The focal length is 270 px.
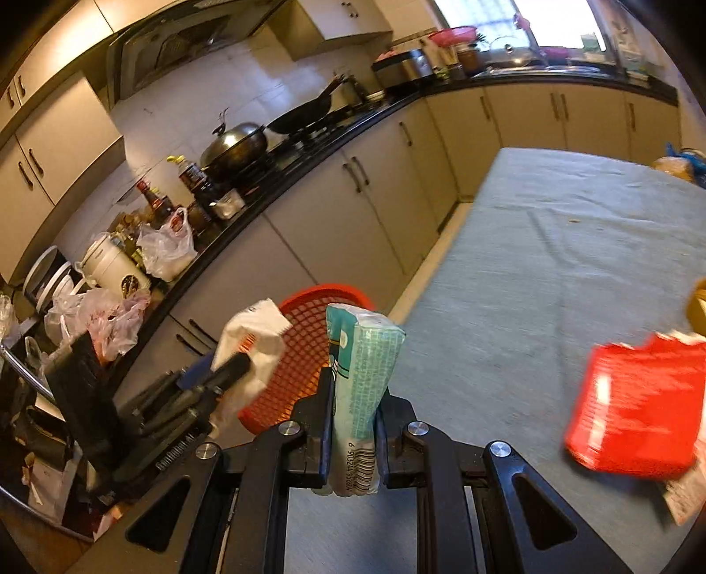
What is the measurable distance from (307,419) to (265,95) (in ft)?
5.160

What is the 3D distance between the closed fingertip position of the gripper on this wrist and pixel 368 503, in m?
0.119

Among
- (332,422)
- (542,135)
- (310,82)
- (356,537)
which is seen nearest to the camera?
(332,422)

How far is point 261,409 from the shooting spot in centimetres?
31.9

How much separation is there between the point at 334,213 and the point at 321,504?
881 mm

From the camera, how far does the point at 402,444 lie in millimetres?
77

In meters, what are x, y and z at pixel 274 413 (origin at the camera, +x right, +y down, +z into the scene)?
(-0.099, 0.147, 0.336)

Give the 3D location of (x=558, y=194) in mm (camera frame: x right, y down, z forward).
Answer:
(294, -154, 269)

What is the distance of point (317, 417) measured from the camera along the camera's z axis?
0.292ft

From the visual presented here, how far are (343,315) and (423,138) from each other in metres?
1.432

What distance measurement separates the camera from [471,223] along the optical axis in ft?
1.022

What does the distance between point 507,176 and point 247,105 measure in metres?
1.305

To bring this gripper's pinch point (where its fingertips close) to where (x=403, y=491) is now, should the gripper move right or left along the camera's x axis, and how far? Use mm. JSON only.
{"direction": "right", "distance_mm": 39}

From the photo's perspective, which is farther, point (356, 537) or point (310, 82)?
point (310, 82)

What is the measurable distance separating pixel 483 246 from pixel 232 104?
53.67 inches

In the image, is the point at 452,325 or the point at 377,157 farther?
the point at 377,157

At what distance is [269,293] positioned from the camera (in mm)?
810

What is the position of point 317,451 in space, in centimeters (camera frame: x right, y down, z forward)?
(-1.0, 4.6, 7.5)

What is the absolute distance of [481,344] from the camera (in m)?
0.210

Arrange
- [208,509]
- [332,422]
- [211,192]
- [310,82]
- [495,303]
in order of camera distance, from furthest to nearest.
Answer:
1. [310,82]
2. [211,192]
3. [495,303]
4. [332,422]
5. [208,509]

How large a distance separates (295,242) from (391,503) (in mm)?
786

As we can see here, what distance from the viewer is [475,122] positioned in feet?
3.492

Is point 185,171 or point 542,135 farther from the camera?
point 542,135

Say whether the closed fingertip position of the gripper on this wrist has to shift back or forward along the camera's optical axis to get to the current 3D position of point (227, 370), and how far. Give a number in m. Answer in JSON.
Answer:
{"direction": "forward", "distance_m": 0.059}

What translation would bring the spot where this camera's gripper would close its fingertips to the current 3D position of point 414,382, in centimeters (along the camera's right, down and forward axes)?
(5.5, 2.9, 8.8)

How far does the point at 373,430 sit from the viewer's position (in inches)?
3.49

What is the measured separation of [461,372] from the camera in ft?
0.665
